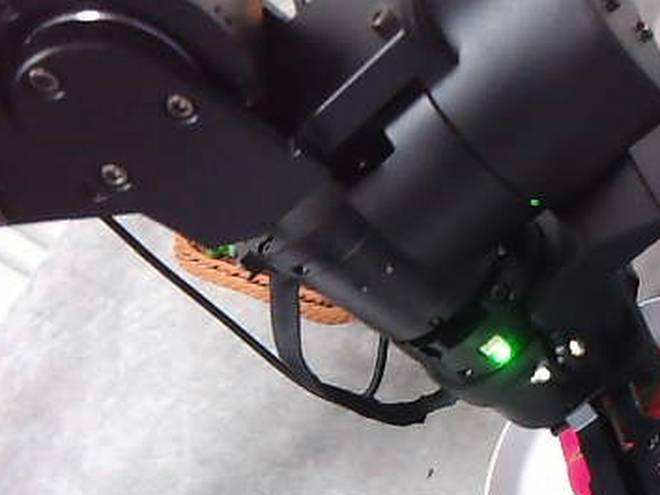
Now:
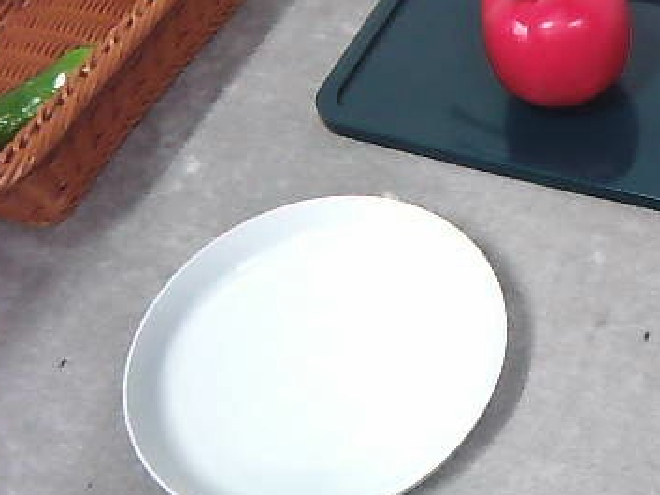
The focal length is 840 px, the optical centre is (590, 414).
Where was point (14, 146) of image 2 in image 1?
hidden
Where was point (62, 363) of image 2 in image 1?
[430, 473]
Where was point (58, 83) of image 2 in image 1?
hidden
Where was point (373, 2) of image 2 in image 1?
out of view
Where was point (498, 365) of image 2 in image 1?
out of view
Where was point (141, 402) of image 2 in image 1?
out of view
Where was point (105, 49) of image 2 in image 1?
hidden
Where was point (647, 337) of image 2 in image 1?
out of view
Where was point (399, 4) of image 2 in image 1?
out of view
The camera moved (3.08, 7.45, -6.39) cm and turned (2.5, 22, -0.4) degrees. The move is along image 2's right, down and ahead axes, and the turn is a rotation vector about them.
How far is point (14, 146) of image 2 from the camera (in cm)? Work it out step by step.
Match in image 1: hidden, so can't triangulate
Depth ≈ 42.3 cm
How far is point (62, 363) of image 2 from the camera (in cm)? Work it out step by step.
Match in image 1: (430, 473)
Lens distortion: small
Without the rotation = (430, 473) rotated by (-2.5, -22, 0.4) degrees = (47, 521)
Shift in y = 521 − 363 = 158 px
Pixels from centre = 521 − 414 = 107 px
Depth = (focal length × move down − pixels from centre × move ahead) / shift = (840 × 7.45 − 107 × (-6.39)) / 158 = (6258 − (-683.73)) / 158 = 6941.73 / 158 = 43.9 cm
